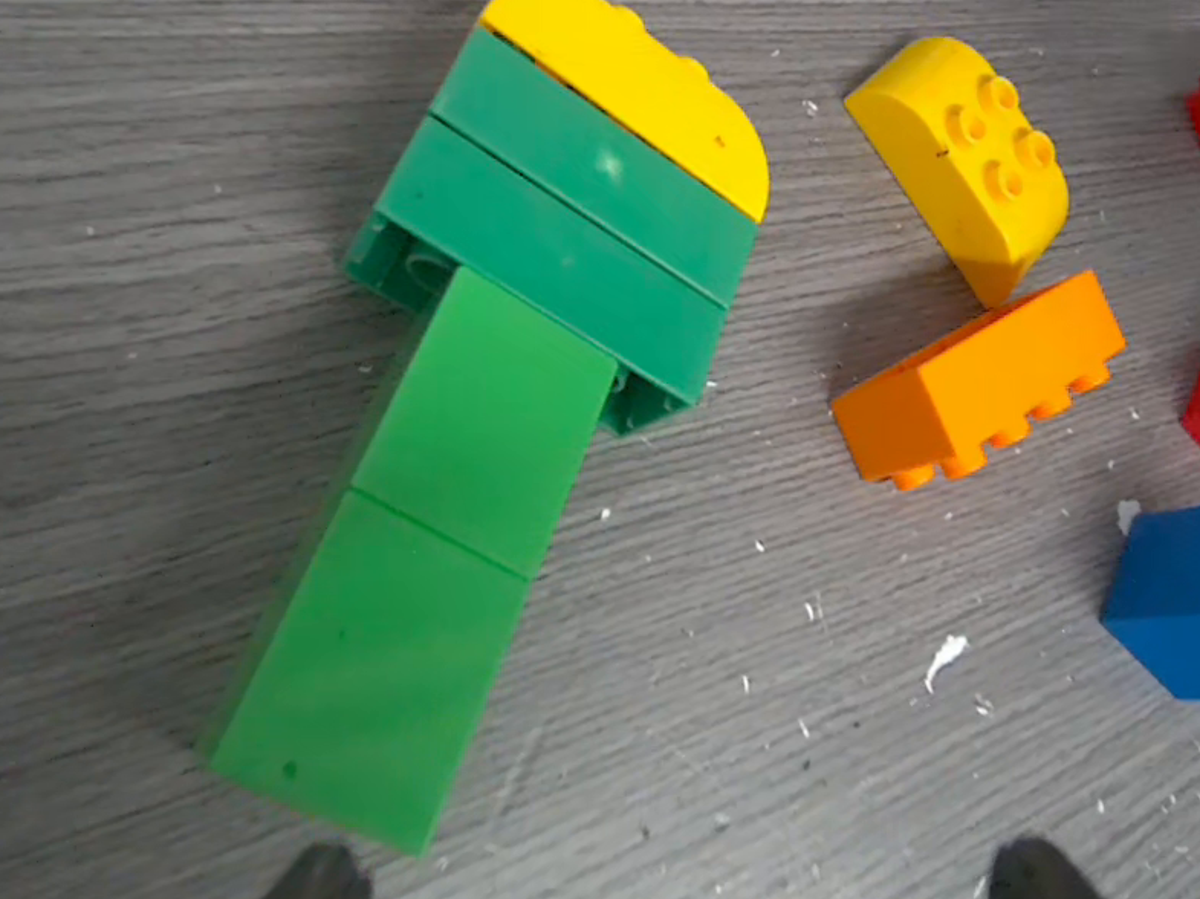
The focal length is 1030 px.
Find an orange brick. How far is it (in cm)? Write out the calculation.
Pixel: (1005, 372)
Edges: (854, 463), (1113, 317)
Apparent size = √((1113 - 854)² + (463 - 317)²) = 297 px
True size ≈ 6.8 cm
Depth = focal length · true size / apparent size = 1030 · 6.8 / 297 = 23.6 cm
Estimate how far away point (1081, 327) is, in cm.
23.2
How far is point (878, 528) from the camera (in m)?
0.231
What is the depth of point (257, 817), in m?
0.160
